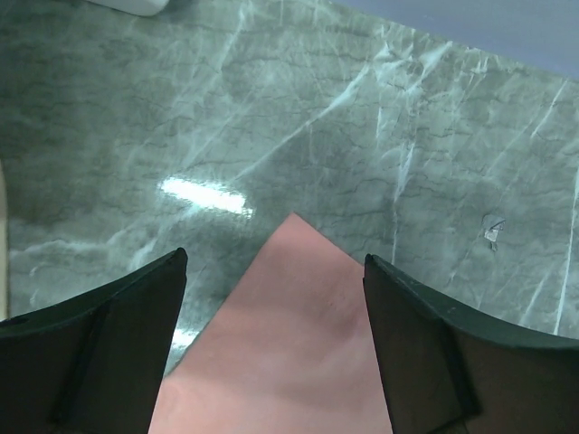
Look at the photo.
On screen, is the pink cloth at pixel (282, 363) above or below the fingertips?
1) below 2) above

1)

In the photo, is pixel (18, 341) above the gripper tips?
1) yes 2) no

2)

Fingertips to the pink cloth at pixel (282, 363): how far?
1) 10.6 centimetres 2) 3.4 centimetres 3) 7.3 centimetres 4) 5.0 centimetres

3)

